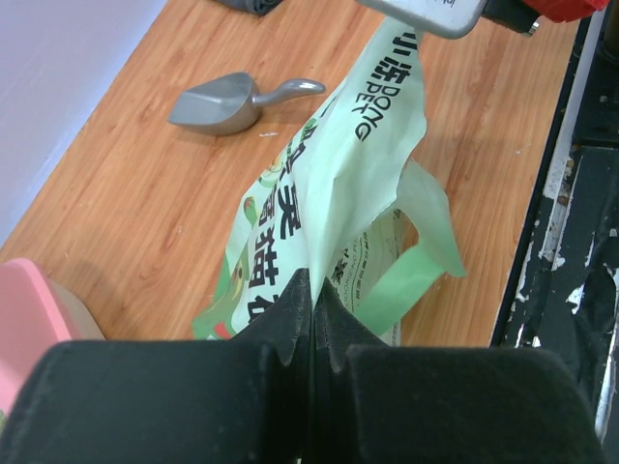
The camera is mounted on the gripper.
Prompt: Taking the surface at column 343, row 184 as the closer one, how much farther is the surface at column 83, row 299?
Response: 33.3 cm

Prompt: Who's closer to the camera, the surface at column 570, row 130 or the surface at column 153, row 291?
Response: the surface at column 570, row 130

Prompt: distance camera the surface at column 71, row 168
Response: 61.4 cm

